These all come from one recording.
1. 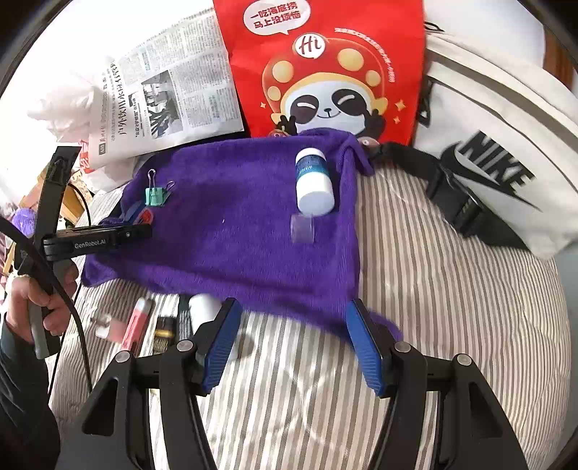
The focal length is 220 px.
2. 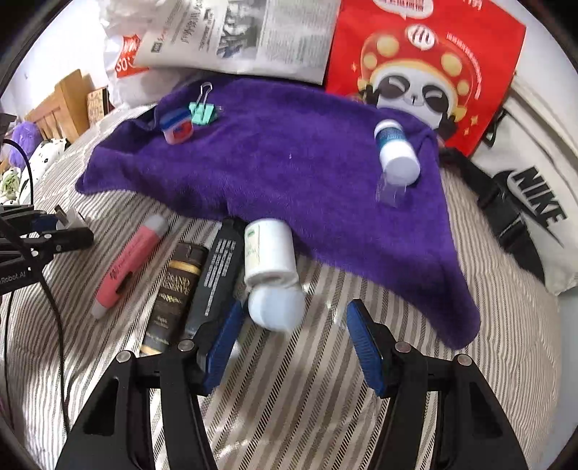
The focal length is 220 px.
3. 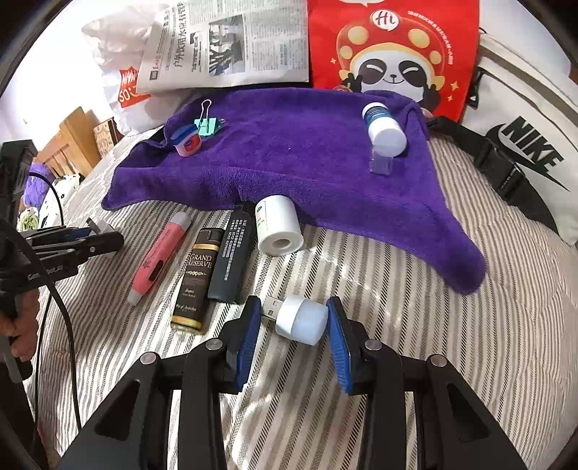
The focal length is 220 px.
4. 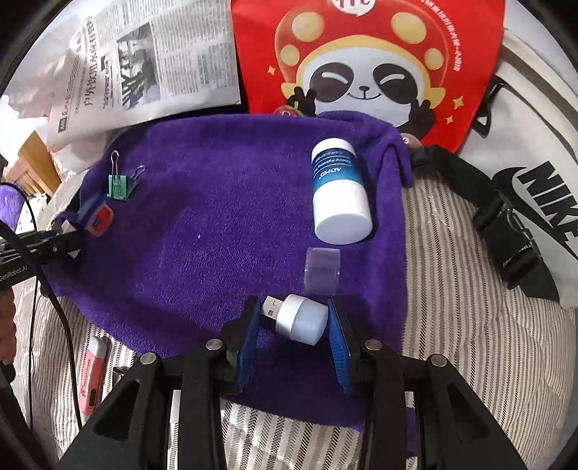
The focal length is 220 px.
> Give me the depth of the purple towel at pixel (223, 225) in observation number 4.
Its depth is about 16.1 centimetres.
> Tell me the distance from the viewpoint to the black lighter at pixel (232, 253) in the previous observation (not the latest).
About 14.6 centimetres from the camera.
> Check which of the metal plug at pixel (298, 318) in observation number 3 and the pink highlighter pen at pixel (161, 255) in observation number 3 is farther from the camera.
The pink highlighter pen, by depth.
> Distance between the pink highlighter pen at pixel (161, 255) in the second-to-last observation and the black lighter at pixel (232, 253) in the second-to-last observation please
I get 6.4 centimetres.
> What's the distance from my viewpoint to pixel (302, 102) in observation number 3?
That's 26.3 centimetres.
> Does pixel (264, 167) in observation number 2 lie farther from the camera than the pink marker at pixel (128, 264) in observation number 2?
yes
